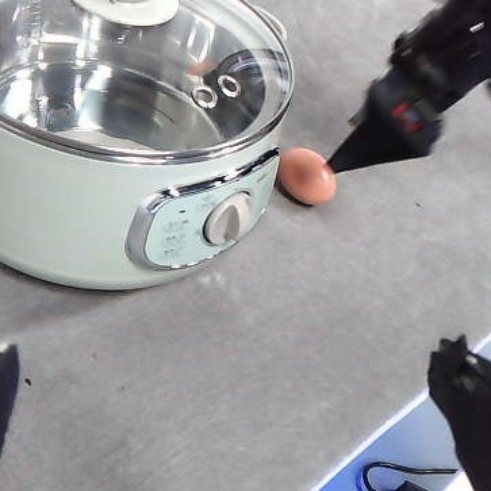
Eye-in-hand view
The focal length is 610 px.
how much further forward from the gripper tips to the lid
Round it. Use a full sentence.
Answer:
Projected onto the approach axis, the distance from the fingertips to the lid comes to 38 cm.
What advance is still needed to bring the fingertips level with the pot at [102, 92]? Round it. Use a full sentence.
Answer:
Along where the gripper points, the separation between its tips and the pot is 39 cm.
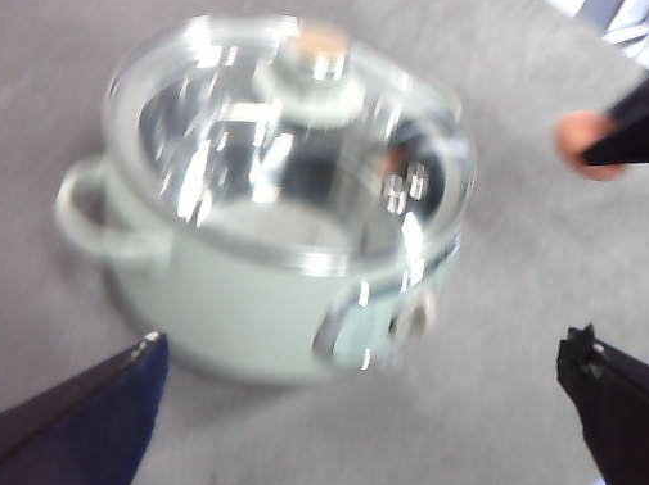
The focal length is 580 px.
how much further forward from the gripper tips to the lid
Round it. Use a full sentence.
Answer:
Projected onto the approach axis, the distance from the fingertips to the lid comes to 35 cm.
